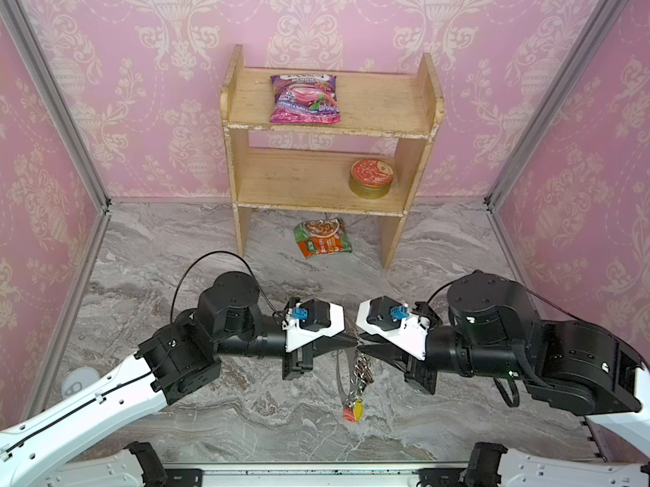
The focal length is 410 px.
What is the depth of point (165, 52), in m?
0.927
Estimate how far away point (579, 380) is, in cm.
38.2
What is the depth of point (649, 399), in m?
0.383
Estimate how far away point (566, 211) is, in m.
0.976
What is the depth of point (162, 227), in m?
1.174
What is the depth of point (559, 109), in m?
0.994
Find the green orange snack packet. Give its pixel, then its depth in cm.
(316, 236), 112.1 cm
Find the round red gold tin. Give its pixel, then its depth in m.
(370, 179), 0.930 m
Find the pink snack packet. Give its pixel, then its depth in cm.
(298, 99), 76.9 cm
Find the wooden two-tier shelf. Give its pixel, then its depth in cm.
(407, 110), 79.6 cm
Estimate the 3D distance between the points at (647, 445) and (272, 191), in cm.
74.5
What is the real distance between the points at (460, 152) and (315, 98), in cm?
57.9
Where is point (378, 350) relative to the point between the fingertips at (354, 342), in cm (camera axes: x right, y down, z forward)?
2.2, -0.2, -4.9
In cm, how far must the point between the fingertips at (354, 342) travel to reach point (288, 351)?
10.5
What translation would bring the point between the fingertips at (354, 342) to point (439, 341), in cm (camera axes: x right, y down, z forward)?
8.1, -2.6, -9.9
